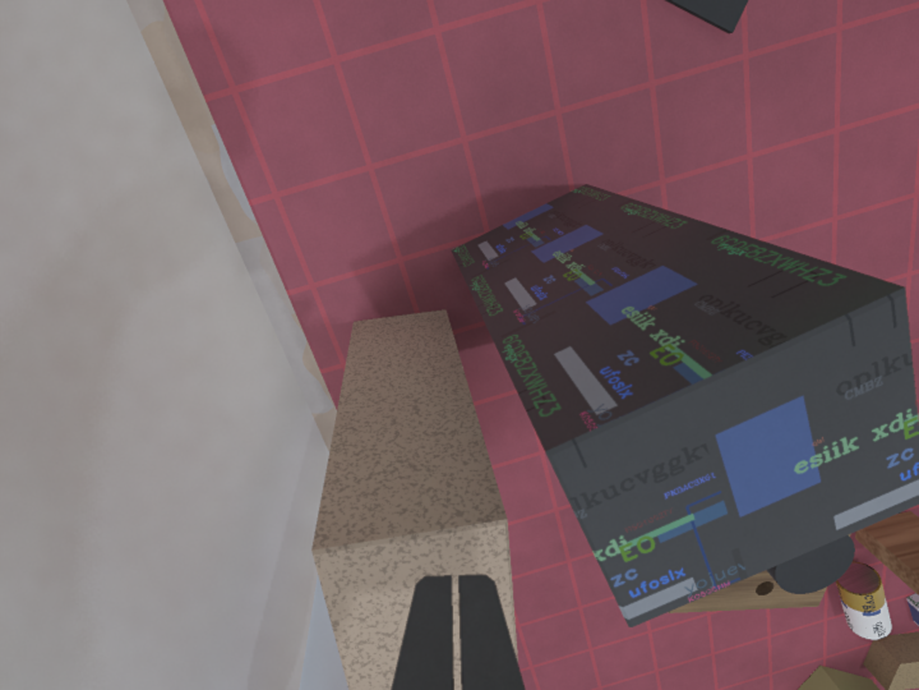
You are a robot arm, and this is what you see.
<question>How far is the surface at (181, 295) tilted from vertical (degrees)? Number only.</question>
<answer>0</answer>
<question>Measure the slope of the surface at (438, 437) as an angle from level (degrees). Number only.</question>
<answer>90</answer>
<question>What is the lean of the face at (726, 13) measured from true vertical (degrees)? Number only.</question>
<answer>90</answer>
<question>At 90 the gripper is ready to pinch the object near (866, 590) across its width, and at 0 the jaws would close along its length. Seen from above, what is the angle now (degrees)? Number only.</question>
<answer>64</answer>
